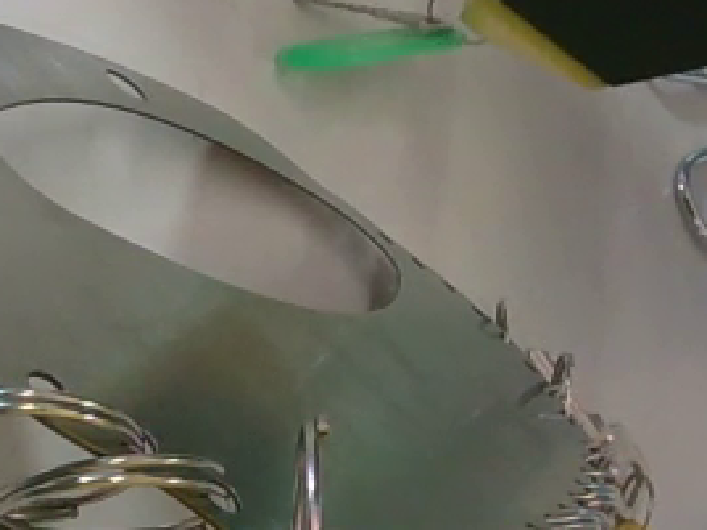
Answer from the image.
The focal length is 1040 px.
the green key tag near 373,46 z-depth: 266 mm
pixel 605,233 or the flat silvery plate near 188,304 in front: the flat silvery plate near 188,304
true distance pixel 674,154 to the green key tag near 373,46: 141 mm
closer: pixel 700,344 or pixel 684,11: pixel 684,11
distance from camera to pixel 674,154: 360 mm
